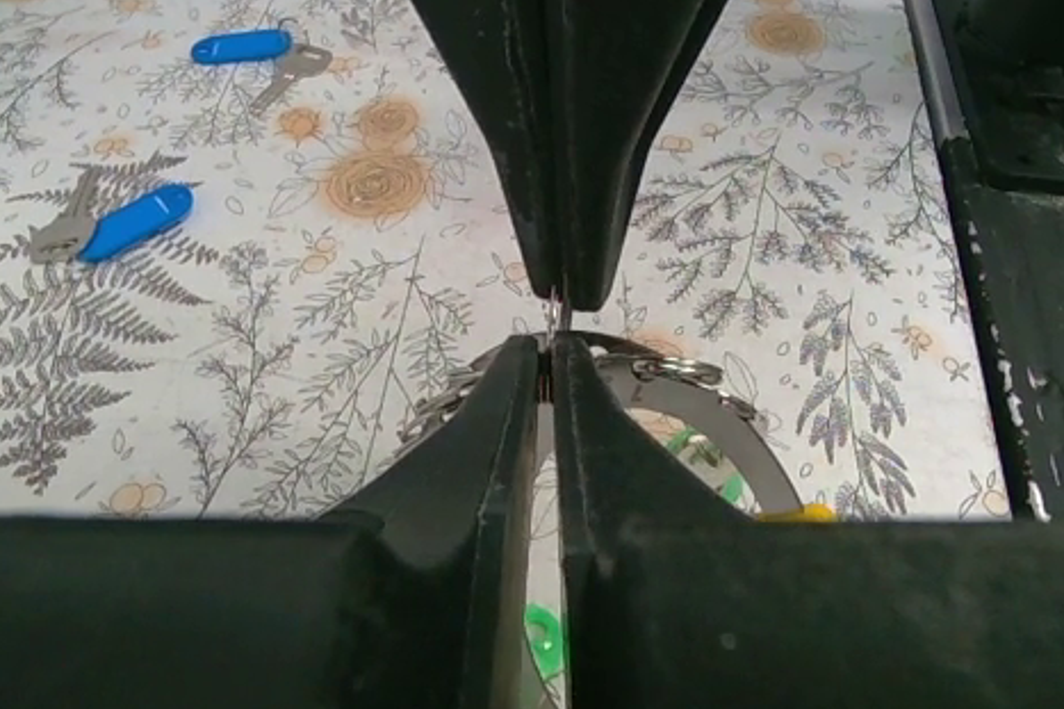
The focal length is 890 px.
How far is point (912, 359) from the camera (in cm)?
30.8
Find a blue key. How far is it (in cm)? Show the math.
Location: (160, 208)
Edge pixels: (85, 247), (191, 194)
Size in the image = √((191 − 85)² + (247 − 194)²) = 119 px
True size ≈ 4.4 cm
Depth = focal length × true size / size in the image = 890 × 4.4 / 119 = 32.9 cm
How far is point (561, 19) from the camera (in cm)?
9.7
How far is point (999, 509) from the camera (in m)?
0.27
